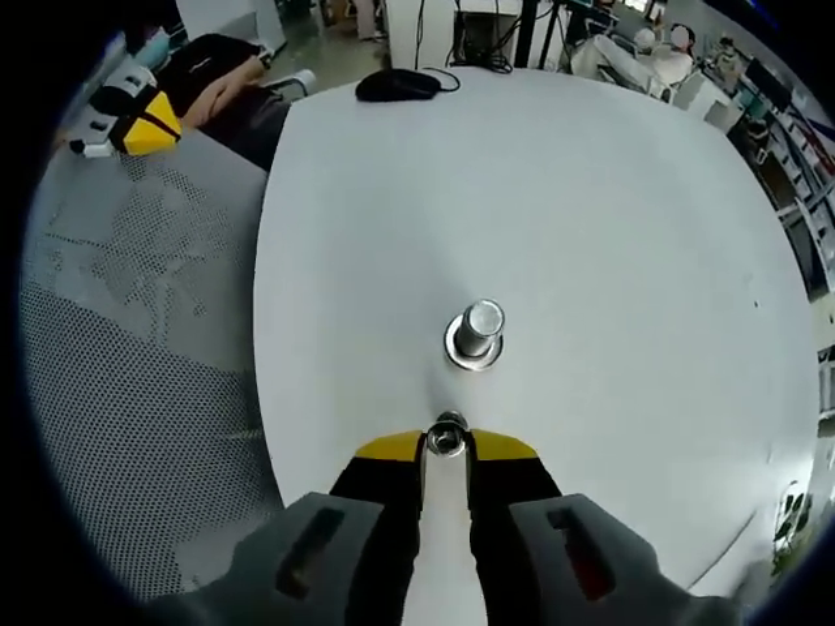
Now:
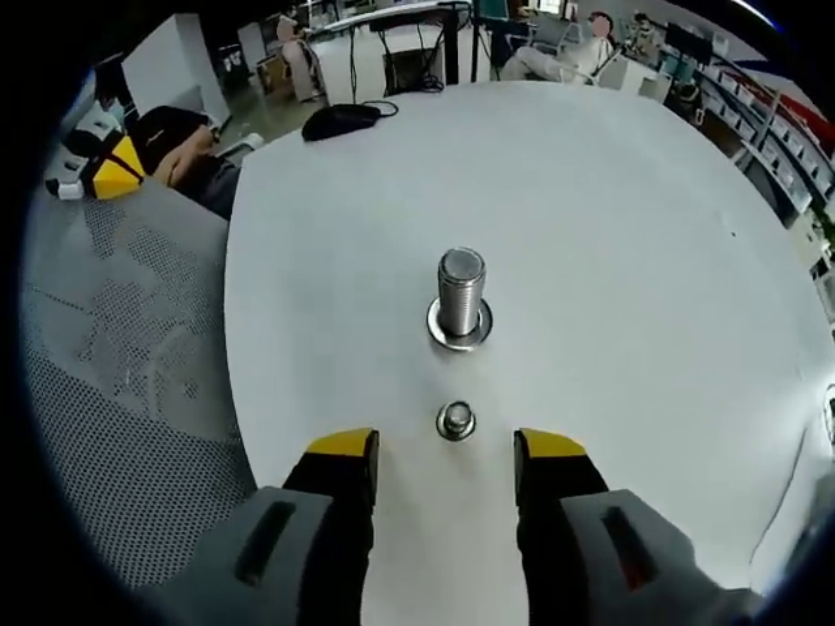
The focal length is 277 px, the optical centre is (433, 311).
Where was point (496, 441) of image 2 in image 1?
hidden
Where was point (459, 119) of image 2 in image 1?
[522, 112]
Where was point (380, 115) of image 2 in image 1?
[440, 88]
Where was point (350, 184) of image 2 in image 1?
[397, 164]
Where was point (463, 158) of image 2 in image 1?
[517, 161]
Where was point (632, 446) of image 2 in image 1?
[589, 483]
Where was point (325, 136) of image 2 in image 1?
[380, 100]
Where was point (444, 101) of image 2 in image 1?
[509, 86]
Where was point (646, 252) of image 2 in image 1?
[666, 307]
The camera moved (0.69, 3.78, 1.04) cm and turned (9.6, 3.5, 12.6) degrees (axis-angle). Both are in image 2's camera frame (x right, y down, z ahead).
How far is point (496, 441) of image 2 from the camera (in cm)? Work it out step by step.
Same point in image 1: hidden, so can't triangulate
Depth: about 13.9 cm
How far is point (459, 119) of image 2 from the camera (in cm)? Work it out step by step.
Same point in image 1: (522, 112)
Lens distortion: too large to triangulate
Depth: about 30.5 cm
